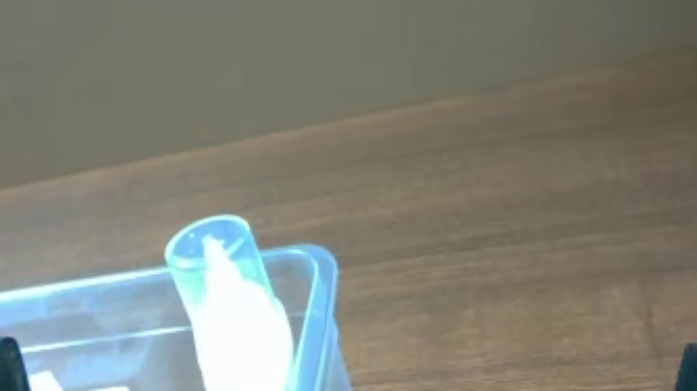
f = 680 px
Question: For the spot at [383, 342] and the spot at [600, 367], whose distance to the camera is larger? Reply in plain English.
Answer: That would be the spot at [383, 342].

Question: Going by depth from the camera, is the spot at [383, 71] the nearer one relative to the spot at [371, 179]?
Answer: No

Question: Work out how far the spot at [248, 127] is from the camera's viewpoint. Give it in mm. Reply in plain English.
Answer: Somewhere near 654mm.

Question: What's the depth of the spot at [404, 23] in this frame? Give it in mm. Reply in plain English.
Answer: Looks like 578mm.

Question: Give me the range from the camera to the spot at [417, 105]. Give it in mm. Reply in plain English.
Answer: Roughly 618mm.

